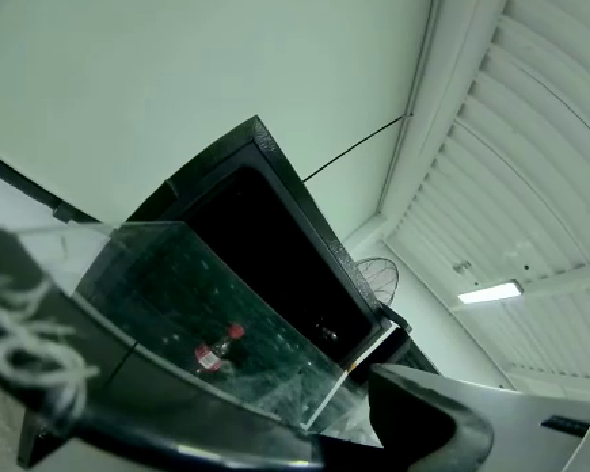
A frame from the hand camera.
distance camera point [468, 311]
[metres]
2.66 meters

For this image, determine the depth of point [365, 189]. [metres]
2.12 meters

camera to point [365, 193] distance pls
[metres]
2.21 meters

depth from camera for point [461, 185]
[metres]
1.74 meters

From where the camera is, is point [315, 177] the more distant one compared to point [445, 320]?
no

Camera distance of point [392, 99]? [metres]
1.27 meters

